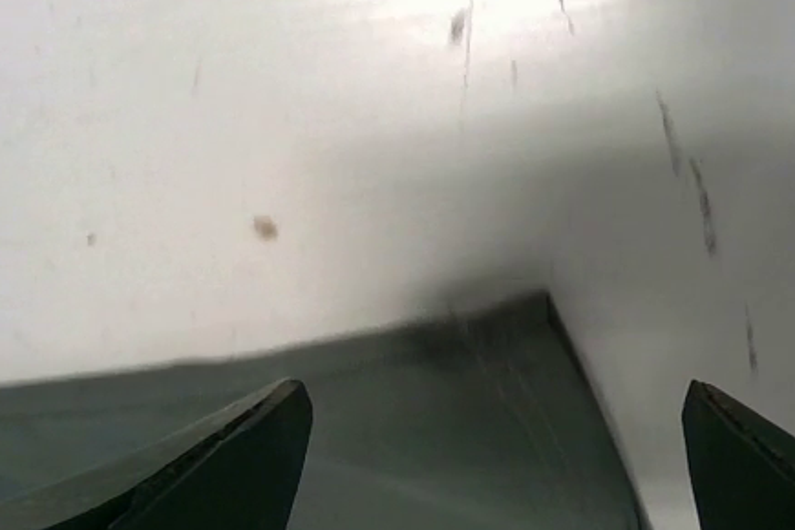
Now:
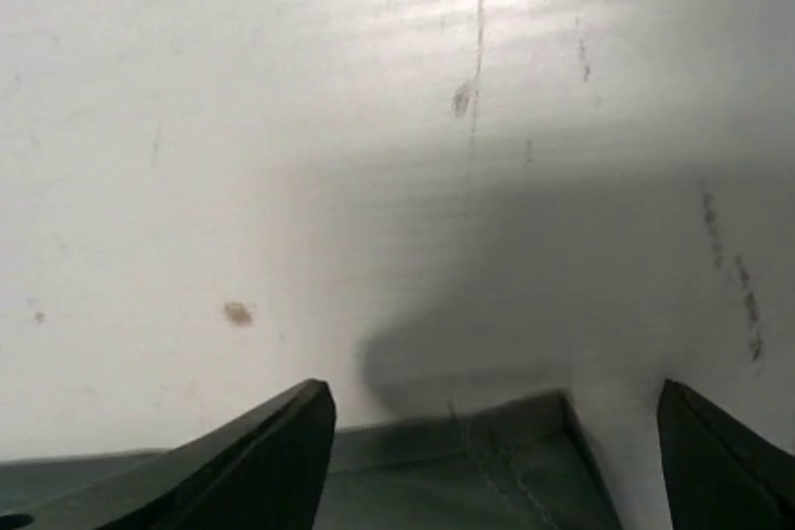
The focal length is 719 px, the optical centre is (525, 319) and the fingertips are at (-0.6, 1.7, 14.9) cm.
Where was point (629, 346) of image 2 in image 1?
[603, 246]
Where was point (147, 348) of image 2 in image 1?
[185, 263]
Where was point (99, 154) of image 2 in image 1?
[146, 89]
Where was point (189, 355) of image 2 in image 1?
[222, 268]
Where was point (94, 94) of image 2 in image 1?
[142, 35]
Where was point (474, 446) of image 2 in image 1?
[472, 339]
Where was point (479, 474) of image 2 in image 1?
[477, 365]
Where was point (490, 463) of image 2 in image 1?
[486, 355]
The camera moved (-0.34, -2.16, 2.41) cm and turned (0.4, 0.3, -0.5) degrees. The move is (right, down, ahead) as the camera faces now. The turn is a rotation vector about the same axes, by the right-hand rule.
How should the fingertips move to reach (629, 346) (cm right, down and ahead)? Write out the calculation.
Same point in image 1: (603, 246)
Lens distortion: small
With the camera's turn undone = (603, 246) rotated by (-0.4, -0.3, 0.5) degrees = (600, 252)
Parallax in y = 252 - 346 = -94 px
Pixels from centre = 252 - 319 = -67 px
Depth = (focal length * move down - pixels from centre * move ahead) / parallax = (719 * (-2.16) - (-67) * 2.41) / (-94) = (-1553.04 - (-161.47)) / (-94) = -1391.57 / (-94) = 14.8 cm
Right of the camera = (x - centre x) * depth / focal length = (629 - 525) * 14.8 / 719 = 2.1 cm
Down from the camera = (y - centre y) * depth / focal length = (346 - 319) * 14.8 / 719 = 0.6 cm
Offset = (right, down, depth) - fingertips = (2.1, 0.6, 14.8) - (-0.6, 1.7, 14.9) = (2.7, -1.1, -0.1) cm
Would the fingertips close on that exact spot? maybe
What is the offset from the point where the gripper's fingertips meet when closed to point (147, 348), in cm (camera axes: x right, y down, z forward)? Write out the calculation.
Same point in image 1: (185, 263)
Lens distortion: small
With the camera's turn undone = (185, 263) rotated by (-0.4, -0.3, 0.5) degrees = (181, 265)
Parallax in y = 265 - 348 = -83 px
Pixels from centre = 265 - 319 = -54 px
Depth = (focal length * move down - pixels from centre * move ahead) / parallax = (719 * (-2.16) - (-54) * 2.41) / (-83) = (-1553.04 - (-130.14)) / (-83) = -1422.9 / (-83) = 17.1 cm
Right of the camera = (x - centre x) * depth / focal length = (147 - 525) * 17.1 / 719 = -9.0 cm
Down from the camera = (y - centre y) * depth / focal length = (348 - 319) * 17.1 / 719 = 0.7 cm
Offset = (right, down, depth) - fingertips = (-9.0, 0.7, 17.1) - (-0.6, 1.7, 14.9) = (-8.4, -1.0, 2.2) cm
Would the fingertips close on that exact spot? no
